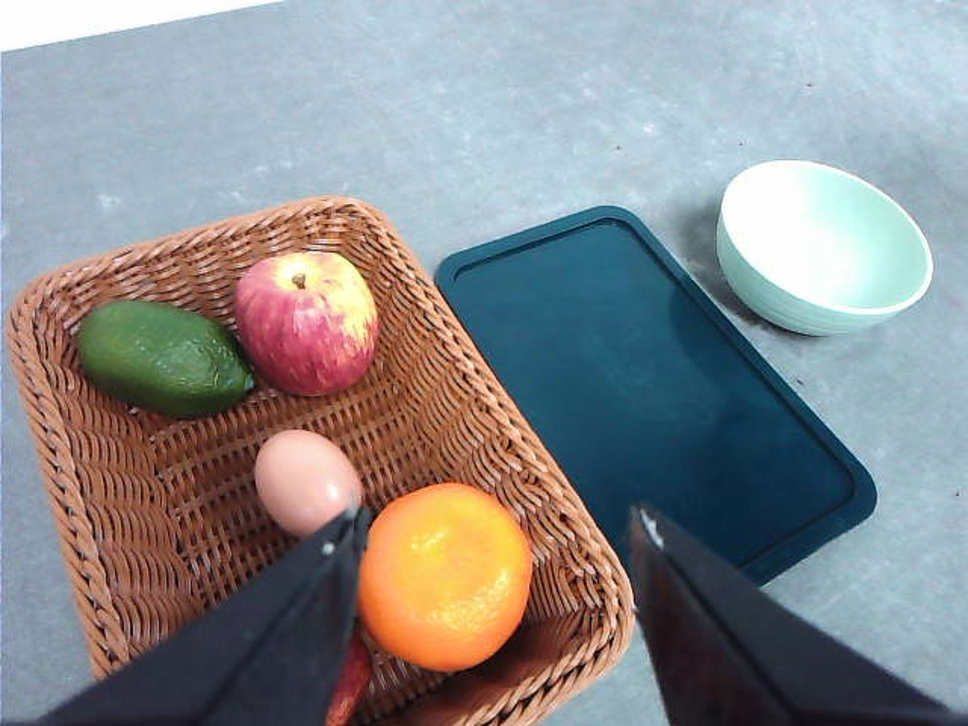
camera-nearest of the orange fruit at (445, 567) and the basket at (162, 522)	orange fruit
